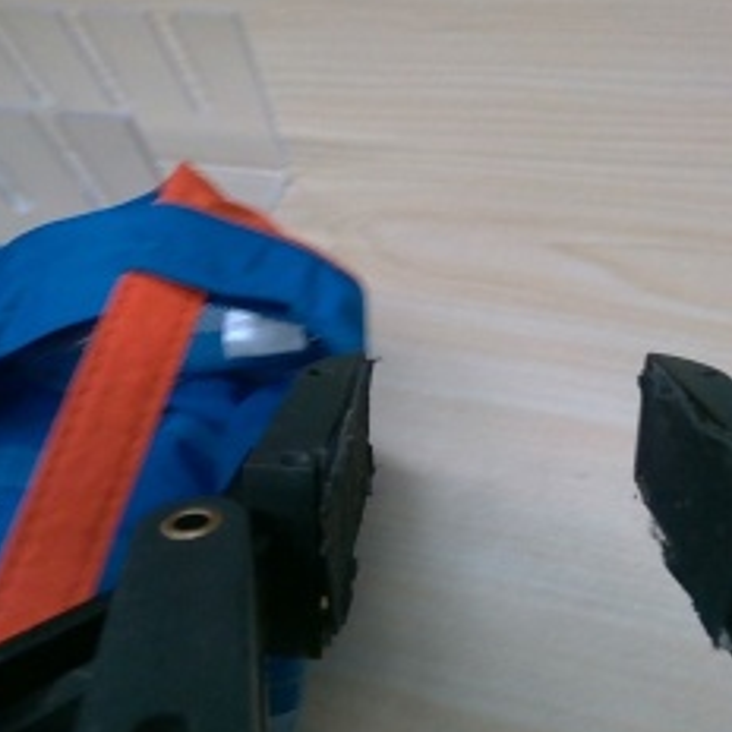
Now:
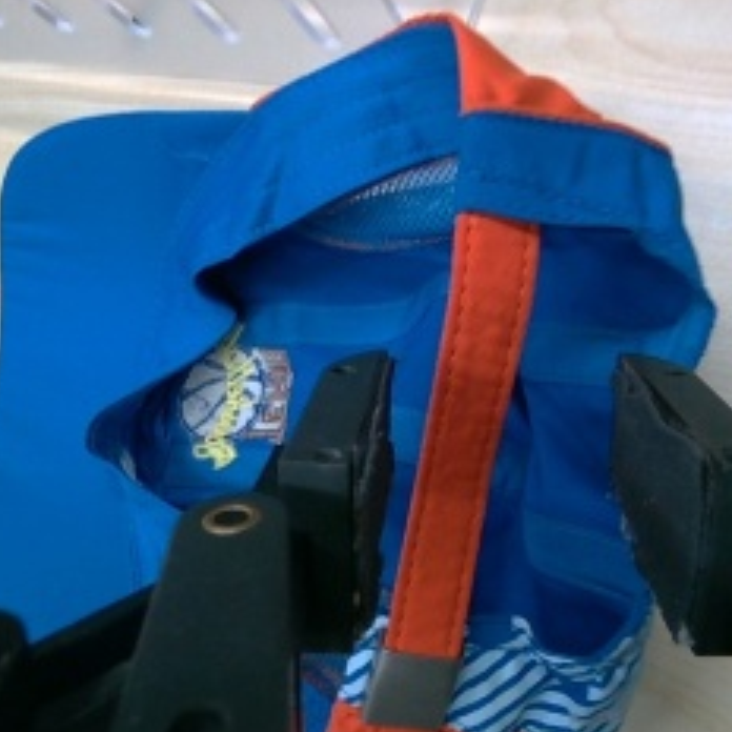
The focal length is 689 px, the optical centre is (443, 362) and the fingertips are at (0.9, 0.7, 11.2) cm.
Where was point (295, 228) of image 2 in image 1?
[30, 365]
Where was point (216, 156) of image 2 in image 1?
out of view
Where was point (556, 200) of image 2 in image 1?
[228, 280]
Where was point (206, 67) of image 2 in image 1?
out of view
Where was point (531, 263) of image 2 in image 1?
[187, 325]
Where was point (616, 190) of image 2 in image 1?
[288, 284]
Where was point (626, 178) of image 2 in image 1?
[299, 279]
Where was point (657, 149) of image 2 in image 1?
[337, 272]
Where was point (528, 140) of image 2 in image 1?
[210, 233]
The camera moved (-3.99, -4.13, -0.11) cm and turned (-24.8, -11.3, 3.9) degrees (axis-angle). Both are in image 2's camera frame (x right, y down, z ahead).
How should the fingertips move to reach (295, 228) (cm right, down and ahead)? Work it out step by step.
Same point in image 1: (30, 365)
Lens distortion: small
With the camera's turn undone = (30, 365) rotated by (24.8, 11.3, -3.9) degrees = (164, 87)
Disparity in y = 87 - 228 = -141 px
Pixels from centre = 87 - 362 = -275 px
Depth = (focal length * move down - pixels from centre * move ahead) / disparity = (689 * (-4.13) - (-275) * (-0.11)) / (-141) = (-2845.57 - 30.25) / (-141) = -2875.82 / (-141) = 20.4 cm
Right of the camera = (x - centre x) * depth / focal length = (295 - 443) * 20.4 / 689 = -4.4 cm
Down from the camera = (y - centre y) * depth / focal length = (228 - 362) * 20.4 / 689 = -4.0 cm
From the fingertips = (right, down, depth) - fingertips = (-4.4, -4.0, 20.4) - (0.9, 0.7, 11.2) = (-5.3, -4.7, 9.2) cm
Is that point where the fingertips would close? no
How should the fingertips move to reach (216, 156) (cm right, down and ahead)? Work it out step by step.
Same point in image 1: out of view, so can't triangulate
Depth by eye ~ 19.9 cm
Right of the camera = (x - centre x) * depth / focal length = (216 - 443) * 19.9 / 689 = -6.6 cm
Down from the camera = (y - centre y) * depth / focal length = (156 - 362) * 19.9 / 689 = -5.9 cm
From the fingertips = (right, down, depth) - fingertips = (-6.6, -5.9, 19.9) - (0.9, 0.7, 11.2) = (-7.5, -6.6, 8.7) cm
Is that point where the fingertips would close? no
